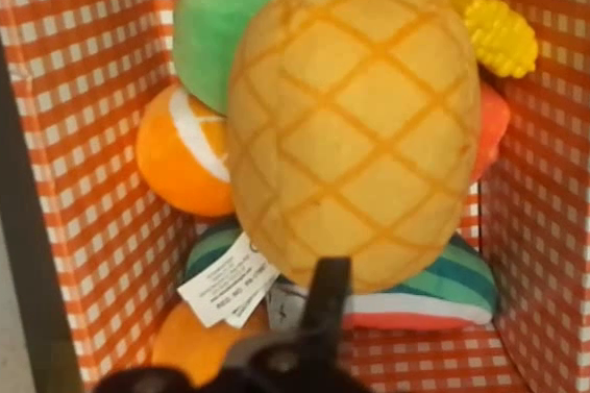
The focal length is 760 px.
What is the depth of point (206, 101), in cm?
27.5
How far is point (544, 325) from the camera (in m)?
0.296
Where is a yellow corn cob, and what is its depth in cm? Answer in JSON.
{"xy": [506, 44], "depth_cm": 25.8}
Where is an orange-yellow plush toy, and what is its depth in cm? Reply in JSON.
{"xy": [180, 132], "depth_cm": 27.5}
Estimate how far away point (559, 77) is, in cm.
25.5
